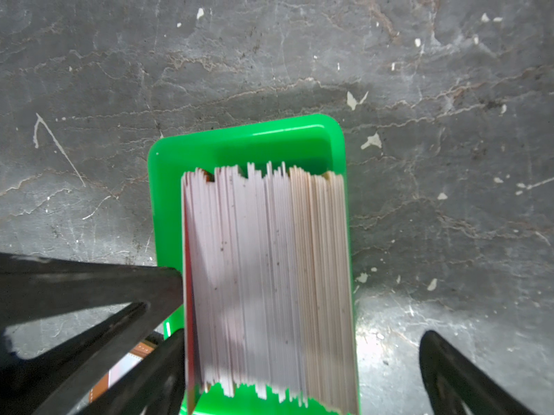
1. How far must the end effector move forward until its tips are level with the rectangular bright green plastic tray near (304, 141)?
39 millimeters
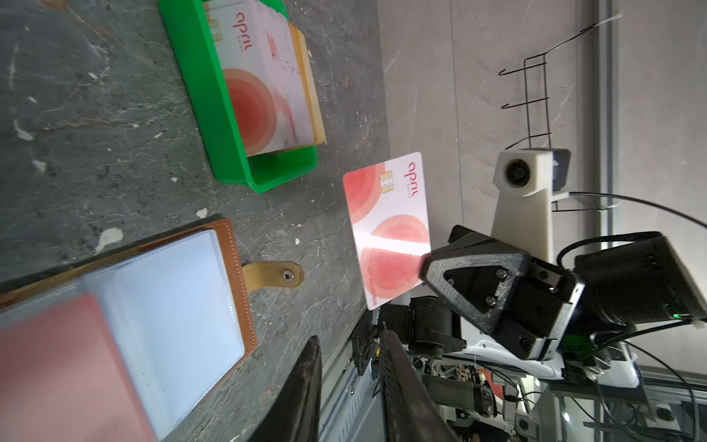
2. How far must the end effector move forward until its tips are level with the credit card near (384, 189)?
75 millimeters
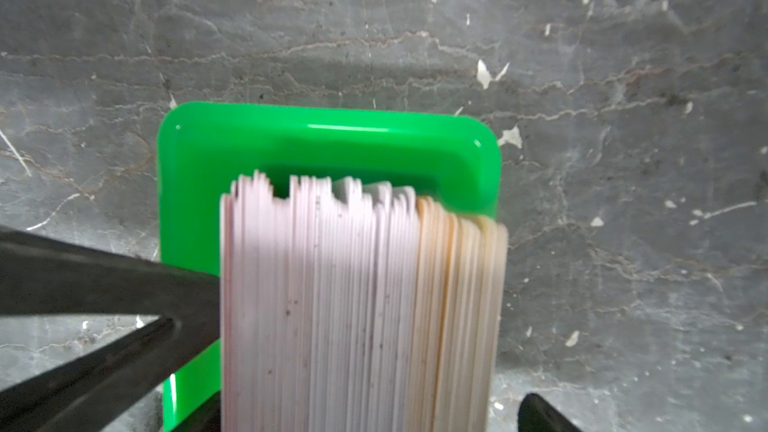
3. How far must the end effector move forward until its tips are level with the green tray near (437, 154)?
18 millimeters
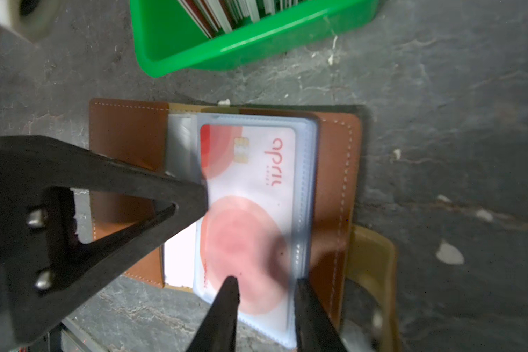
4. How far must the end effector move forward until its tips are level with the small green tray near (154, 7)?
49 millimeters
